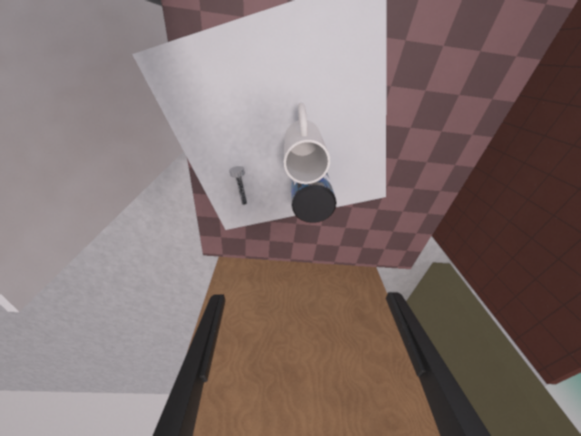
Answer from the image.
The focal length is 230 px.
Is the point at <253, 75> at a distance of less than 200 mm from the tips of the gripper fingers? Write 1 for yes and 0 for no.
0
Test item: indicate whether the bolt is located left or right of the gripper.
left
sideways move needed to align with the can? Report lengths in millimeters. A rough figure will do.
right by 36
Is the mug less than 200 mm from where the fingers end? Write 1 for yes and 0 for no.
0
